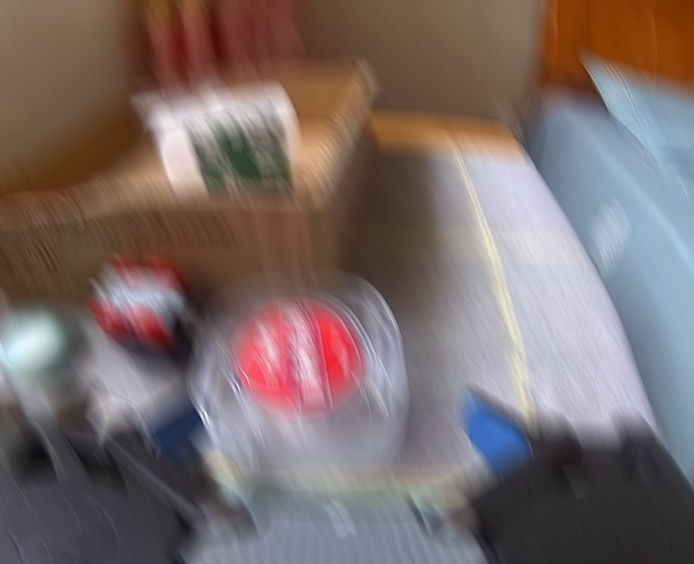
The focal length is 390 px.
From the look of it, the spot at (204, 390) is 11.3 centimeters from the camera.
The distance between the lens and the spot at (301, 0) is 100.1 centimeters.
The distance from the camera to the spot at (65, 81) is 39.7 centimeters.
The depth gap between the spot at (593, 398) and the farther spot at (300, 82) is 17.6 centimeters.
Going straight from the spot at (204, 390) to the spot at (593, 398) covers 17.1 centimeters.
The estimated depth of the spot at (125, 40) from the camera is 50.7 centimeters.
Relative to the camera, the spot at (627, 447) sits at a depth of 6.9 centimeters.
